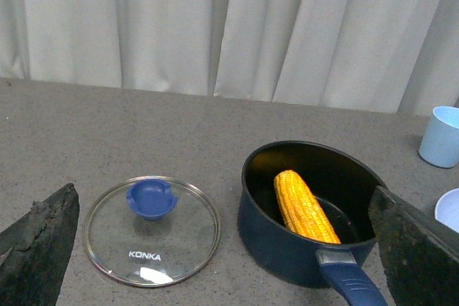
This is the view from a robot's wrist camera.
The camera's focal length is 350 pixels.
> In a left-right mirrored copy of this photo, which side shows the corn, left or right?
Left.
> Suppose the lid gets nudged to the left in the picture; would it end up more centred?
No.
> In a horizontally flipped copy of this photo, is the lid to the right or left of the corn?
Right.
